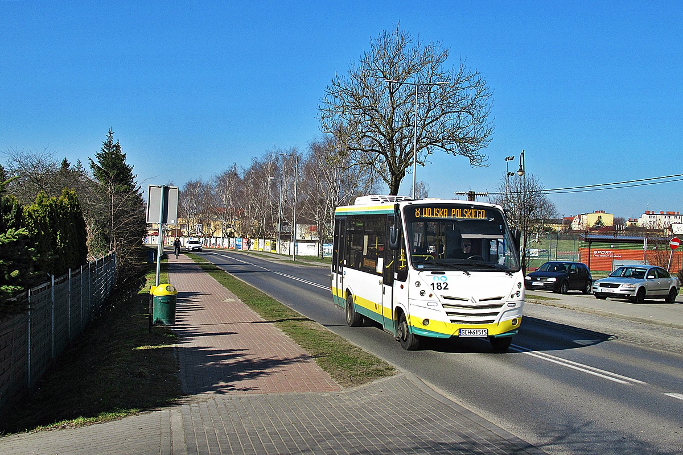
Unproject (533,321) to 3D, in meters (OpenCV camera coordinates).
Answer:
(5.35, 2.62, 16.92)

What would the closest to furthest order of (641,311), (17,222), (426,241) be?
1. (17,222)
2. (426,241)
3. (641,311)

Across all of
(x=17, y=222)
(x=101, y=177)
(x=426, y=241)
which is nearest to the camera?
(x=17, y=222)

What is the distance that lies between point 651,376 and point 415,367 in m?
3.63

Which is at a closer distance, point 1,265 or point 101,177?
point 1,265

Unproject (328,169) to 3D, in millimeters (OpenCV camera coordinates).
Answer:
(-1324, -5719, 60156)

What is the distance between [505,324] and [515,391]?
2.49 meters

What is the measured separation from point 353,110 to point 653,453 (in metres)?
30.1

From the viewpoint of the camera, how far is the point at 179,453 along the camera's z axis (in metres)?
5.09

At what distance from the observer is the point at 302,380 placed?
26.5 feet

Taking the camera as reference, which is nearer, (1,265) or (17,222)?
(1,265)

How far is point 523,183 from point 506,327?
29.4m

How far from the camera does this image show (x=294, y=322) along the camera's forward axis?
14.0 metres

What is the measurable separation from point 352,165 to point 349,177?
27362mm

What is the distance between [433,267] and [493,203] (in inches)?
83.4

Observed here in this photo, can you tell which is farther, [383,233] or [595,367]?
[383,233]

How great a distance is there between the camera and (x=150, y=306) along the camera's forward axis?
455 inches

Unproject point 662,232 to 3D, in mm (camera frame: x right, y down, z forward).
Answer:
(36350, 613, 68875)

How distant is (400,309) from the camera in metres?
11.1

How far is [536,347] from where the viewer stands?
39.4 ft

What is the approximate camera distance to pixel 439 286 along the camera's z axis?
1035 cm

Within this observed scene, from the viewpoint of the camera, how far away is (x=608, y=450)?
575 cm

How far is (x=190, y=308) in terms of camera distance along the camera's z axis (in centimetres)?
1652
